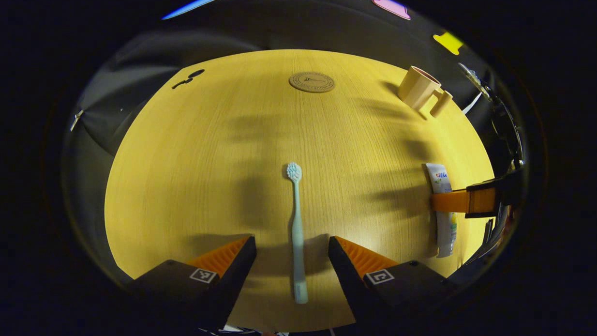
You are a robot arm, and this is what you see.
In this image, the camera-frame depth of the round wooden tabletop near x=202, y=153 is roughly 18.2 cm.
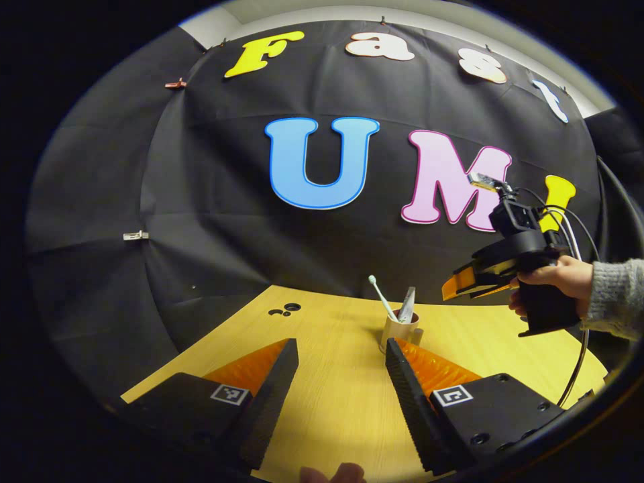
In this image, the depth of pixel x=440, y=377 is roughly 8.1 cm.
